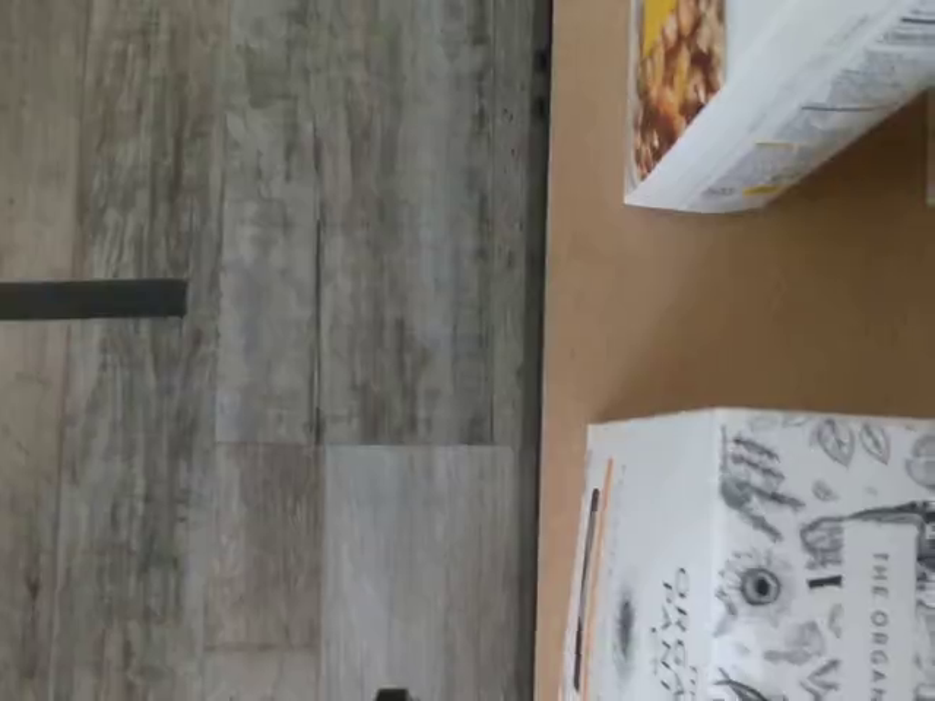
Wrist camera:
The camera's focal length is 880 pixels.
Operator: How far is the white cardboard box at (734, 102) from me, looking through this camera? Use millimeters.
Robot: 249
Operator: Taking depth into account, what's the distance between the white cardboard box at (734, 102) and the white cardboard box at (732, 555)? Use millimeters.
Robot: 135
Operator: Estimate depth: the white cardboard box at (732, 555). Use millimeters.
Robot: 177
